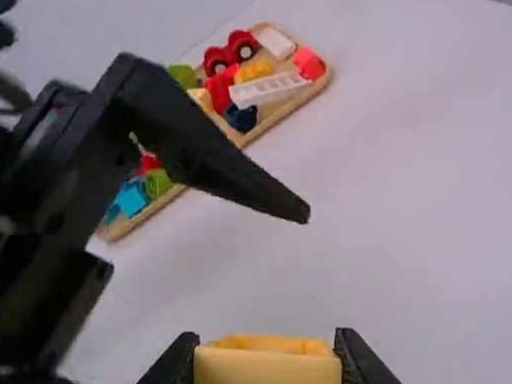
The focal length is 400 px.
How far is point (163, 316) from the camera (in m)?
0.40
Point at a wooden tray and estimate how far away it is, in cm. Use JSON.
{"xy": [271, 113], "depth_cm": 50.1}
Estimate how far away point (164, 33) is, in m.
0.76
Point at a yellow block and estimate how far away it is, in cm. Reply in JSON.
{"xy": [262, 67], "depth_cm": 55.7}
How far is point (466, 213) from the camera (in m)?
0.31
